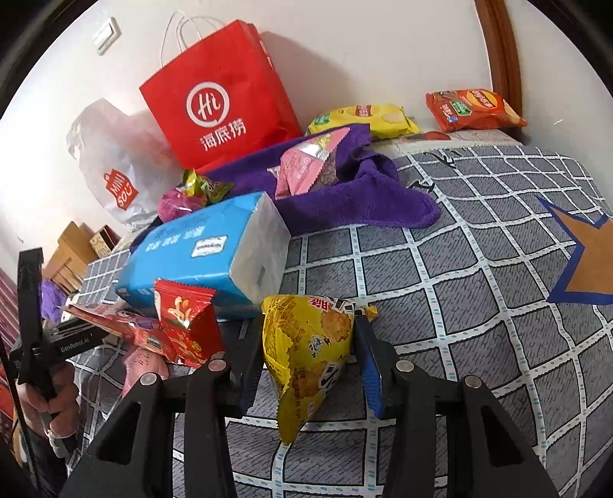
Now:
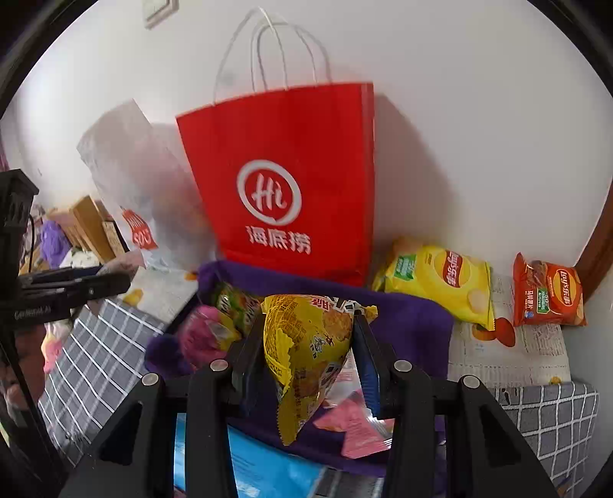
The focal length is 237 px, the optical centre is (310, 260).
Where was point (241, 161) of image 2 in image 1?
[186, 92]
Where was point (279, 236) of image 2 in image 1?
[223, 132]
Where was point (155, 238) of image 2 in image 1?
[135, 184]
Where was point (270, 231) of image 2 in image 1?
[216, 131]
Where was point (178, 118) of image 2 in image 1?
[141, 86]
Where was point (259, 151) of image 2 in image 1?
[195, 81]
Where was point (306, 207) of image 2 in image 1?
[232, 99]
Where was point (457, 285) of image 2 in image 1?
[370, 115]
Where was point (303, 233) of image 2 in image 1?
[237, 119]
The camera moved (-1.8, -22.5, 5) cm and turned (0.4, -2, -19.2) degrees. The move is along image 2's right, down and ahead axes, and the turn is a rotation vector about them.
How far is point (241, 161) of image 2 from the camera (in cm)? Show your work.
Same point in image 1: (186, 92)
Lens distortion: too large to triangulate
Estimated depth ≈ 24.0 cm
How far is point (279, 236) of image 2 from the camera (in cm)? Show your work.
Same point in image 1: (223, 132)
Lens distortion: too large to triangulate
Estimated depth ≈ 30.0 cm
